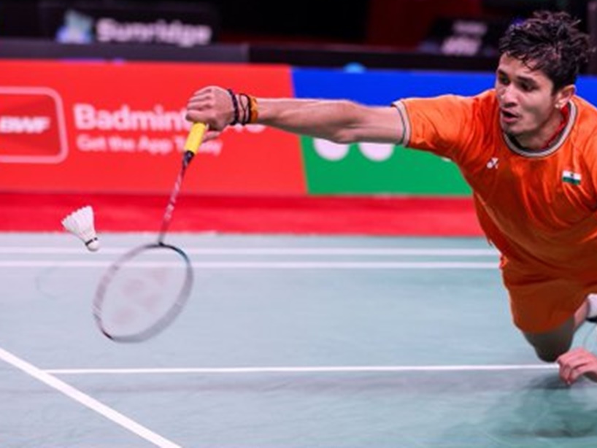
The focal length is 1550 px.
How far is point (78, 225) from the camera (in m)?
4.84
